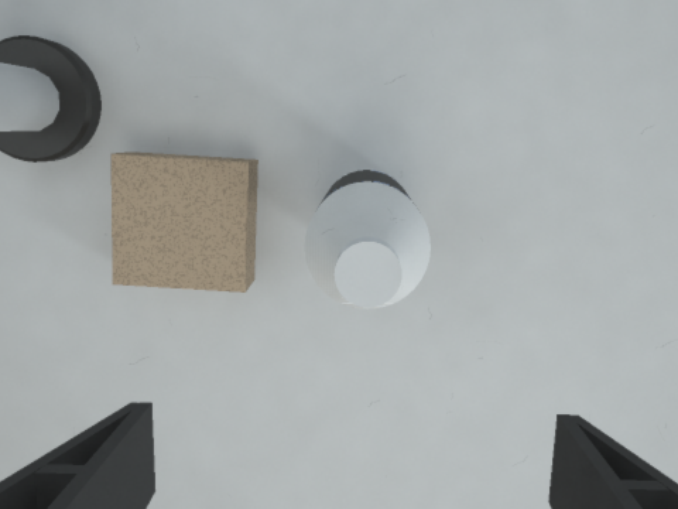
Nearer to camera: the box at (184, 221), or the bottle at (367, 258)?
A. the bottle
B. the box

A

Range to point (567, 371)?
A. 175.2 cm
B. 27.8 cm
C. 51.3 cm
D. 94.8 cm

C

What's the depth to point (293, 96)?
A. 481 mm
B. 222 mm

A

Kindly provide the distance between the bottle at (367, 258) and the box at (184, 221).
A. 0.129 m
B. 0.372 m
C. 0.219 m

C

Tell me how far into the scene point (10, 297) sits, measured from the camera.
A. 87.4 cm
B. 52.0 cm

B

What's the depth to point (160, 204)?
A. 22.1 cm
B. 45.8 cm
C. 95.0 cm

B

